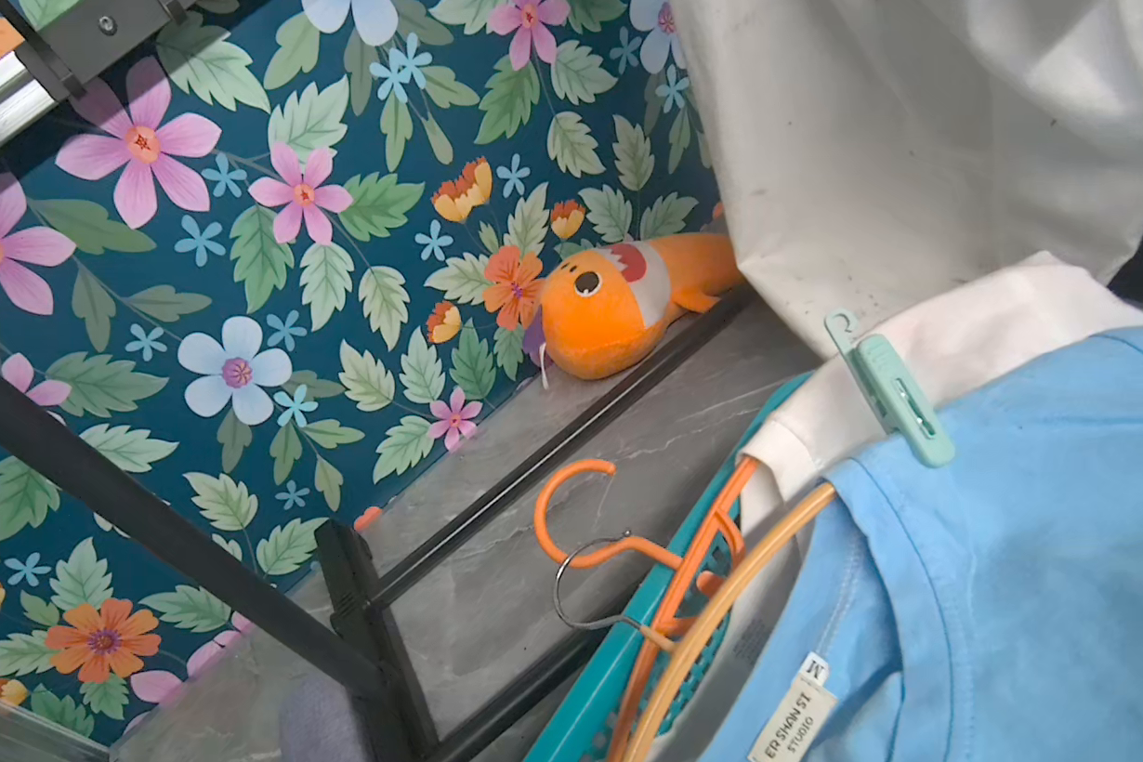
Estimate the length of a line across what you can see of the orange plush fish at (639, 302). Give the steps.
True span ~ 8.9 cm
Edges: (620, 243), (653, 346)
Span in the image = sqrt((653 - 620)**2 + (346 - 243)**2) = 108 px
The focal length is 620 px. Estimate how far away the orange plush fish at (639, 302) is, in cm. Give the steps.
Distance from the camera = focal length * true span / span in the image = 620 * 8.9 / 108 = 51.1 cm
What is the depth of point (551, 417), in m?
0.603
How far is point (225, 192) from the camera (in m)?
0.463
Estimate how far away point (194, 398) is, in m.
0.514
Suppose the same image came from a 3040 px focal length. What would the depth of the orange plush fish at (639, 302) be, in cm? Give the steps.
Distance from the camera = focal length * true span / span in the image = 3040 * 8.9 / 108 = 250.5 cm
